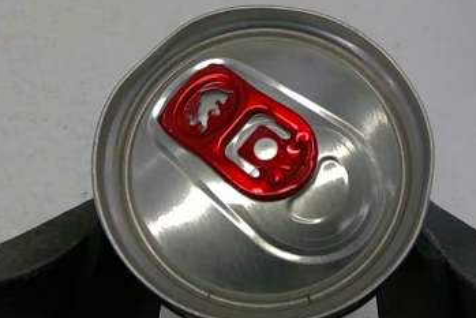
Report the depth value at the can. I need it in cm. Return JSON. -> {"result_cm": 9.1}
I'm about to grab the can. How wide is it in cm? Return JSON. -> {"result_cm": 5.5}
